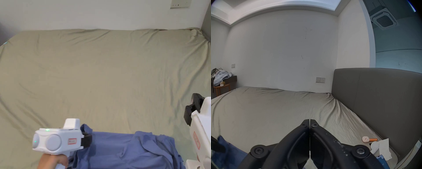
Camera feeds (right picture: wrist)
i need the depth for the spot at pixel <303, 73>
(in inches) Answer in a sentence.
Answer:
The spot at pixel <303, 73> appears at a camera distance of 52.6 in.
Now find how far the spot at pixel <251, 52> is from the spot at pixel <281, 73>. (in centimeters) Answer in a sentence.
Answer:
The spot at pixel <251, 52> lies at a distance from the spot at pixel <281, 73> of about 89.5 cm.
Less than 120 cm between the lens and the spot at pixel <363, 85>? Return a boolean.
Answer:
True
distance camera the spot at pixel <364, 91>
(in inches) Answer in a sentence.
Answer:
Along the camera's viewing axis, the spot at pixel <364, 91> is 23.5 in out.
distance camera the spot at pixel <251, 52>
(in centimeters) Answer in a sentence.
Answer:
From where the picture was taken, the spot at pixel <251, 52> is about 104.5 cm away.
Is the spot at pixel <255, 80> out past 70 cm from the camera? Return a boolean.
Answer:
True
